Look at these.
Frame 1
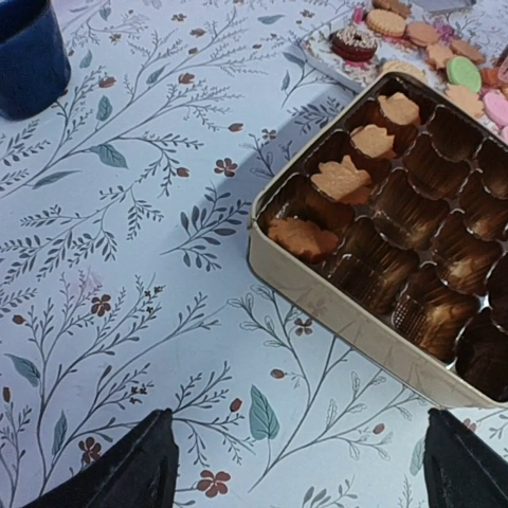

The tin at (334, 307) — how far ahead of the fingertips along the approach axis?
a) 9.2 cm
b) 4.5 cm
a) 9.2 cm
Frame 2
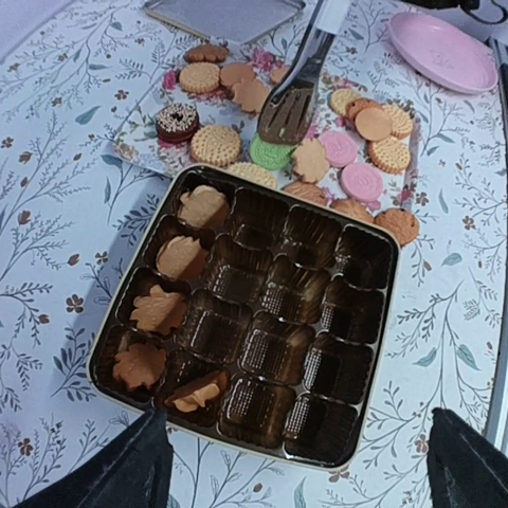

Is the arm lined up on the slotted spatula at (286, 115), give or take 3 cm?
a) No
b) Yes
a) No
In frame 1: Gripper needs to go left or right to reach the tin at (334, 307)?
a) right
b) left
a) right
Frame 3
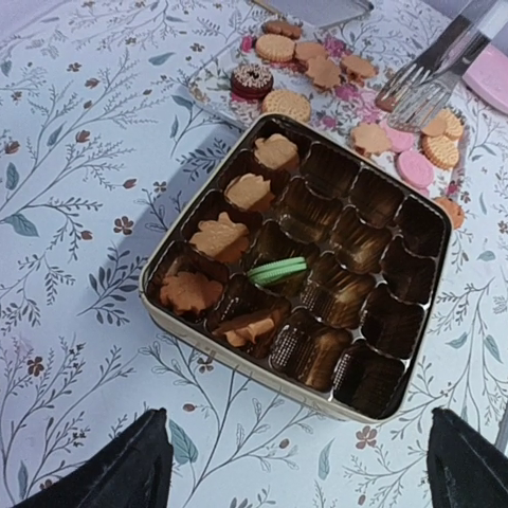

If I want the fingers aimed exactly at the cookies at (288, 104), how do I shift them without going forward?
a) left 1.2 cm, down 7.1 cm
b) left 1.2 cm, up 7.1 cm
b) left 1.2 cm, up 7.1 cm
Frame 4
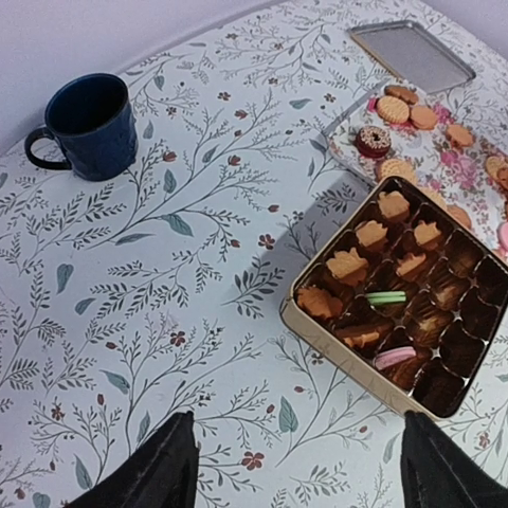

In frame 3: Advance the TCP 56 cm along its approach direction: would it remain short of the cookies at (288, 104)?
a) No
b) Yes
a) No
